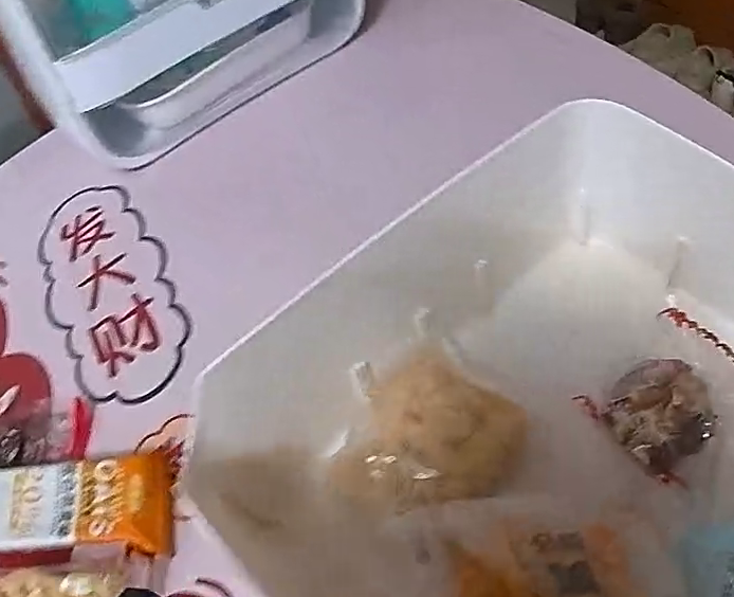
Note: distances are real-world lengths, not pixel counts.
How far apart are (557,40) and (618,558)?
16.14 inches

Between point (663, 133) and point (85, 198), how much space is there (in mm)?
388

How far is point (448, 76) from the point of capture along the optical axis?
1.492 ft

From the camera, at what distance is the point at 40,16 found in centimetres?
34.6

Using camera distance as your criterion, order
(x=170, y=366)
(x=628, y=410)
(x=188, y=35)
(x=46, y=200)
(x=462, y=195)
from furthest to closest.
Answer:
1. (x=46, y=200)
2. (x=188, y=35)
3. (x=170, y=366)
4. (x=462, y=195)
5. (x=628, y=410)

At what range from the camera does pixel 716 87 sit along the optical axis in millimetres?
1450

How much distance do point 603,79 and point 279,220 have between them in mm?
246

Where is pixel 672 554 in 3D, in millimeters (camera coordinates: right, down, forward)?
(108, 89, 200)

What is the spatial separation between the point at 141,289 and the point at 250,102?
0.18 m

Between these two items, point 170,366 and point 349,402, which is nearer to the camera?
point 349,402

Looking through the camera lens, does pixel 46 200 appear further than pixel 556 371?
Yes

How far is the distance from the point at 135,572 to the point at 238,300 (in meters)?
0.16

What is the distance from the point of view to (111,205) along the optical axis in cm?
43.7

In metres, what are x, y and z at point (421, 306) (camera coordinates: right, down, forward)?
(0.023, 0.003, 0.273)

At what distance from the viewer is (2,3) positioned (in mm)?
327

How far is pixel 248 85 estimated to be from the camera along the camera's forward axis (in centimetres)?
47.0

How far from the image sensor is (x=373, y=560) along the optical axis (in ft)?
0.81

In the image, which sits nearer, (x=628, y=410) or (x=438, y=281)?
(x=628, y=410)

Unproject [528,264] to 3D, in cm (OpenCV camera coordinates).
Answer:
(7.8, -1.8, 31.0)

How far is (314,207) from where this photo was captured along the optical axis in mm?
388

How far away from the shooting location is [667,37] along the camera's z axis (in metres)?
1.64

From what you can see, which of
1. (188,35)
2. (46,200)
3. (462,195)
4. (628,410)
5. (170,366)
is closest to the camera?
(628,410)

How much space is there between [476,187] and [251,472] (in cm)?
14.4
